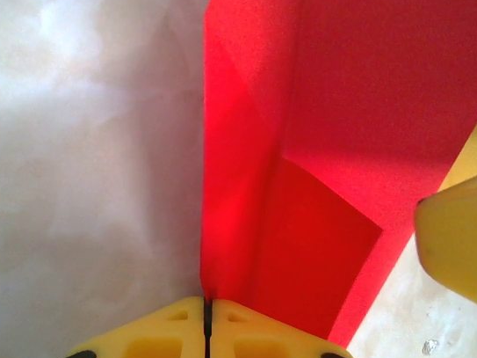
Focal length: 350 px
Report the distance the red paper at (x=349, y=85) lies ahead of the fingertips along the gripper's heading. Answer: 32 mm
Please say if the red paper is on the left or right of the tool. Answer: right
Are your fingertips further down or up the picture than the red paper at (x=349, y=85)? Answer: down
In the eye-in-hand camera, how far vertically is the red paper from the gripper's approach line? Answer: 56 mm up
